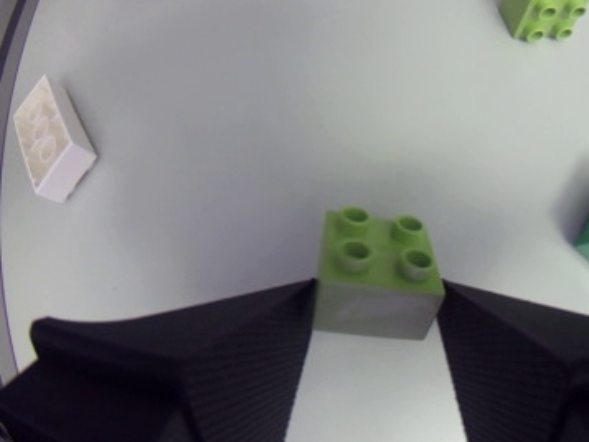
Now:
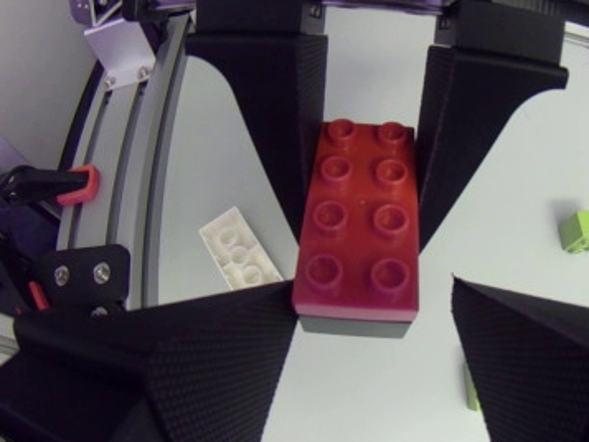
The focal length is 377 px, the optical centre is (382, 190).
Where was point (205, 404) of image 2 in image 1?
on the gripper
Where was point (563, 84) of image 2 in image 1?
out of view
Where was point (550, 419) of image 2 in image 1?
on the gripper
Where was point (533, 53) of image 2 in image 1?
moved
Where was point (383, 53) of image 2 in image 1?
out of view
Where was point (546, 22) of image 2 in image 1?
out of view
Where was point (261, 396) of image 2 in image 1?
on the gripper
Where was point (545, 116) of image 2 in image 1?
out of view
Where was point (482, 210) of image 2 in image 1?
out of view
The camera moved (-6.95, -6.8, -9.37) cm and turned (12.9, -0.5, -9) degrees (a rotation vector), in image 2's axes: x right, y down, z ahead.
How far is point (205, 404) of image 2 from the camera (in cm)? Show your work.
In image 1: it moves with the camera, so can't triangulate
Estimated depth ≈ 5.6 cm
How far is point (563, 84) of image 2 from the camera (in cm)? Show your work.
In image 1: out of view, so can't triangulate
Estimated depth ≈ 8.6 cm
